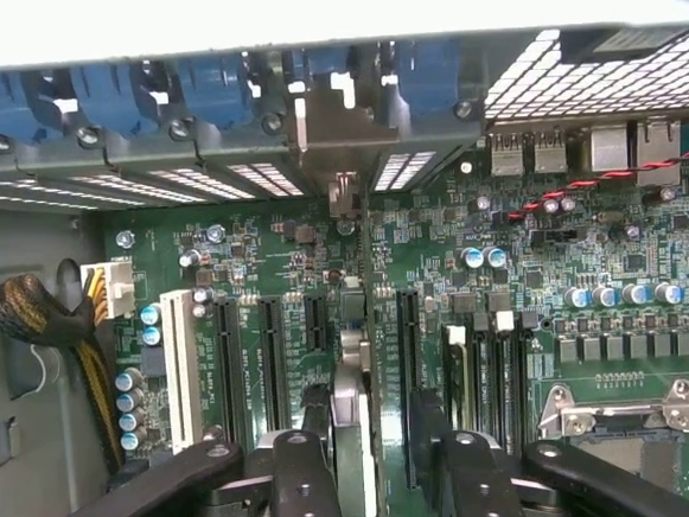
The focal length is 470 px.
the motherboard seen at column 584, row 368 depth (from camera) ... 0.210 metres
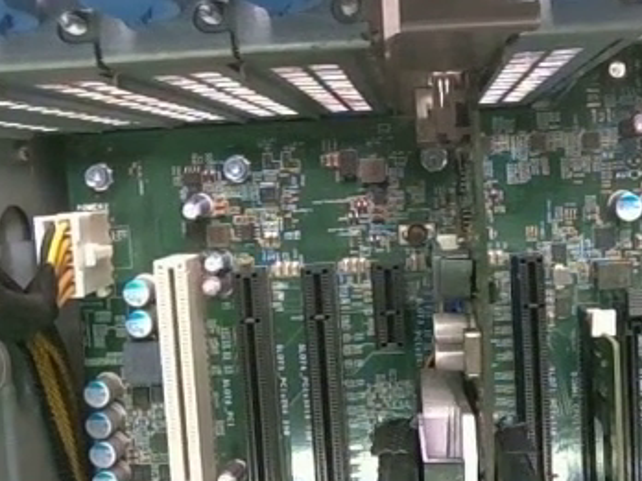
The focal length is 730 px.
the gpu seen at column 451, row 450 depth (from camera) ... 0.138 metres
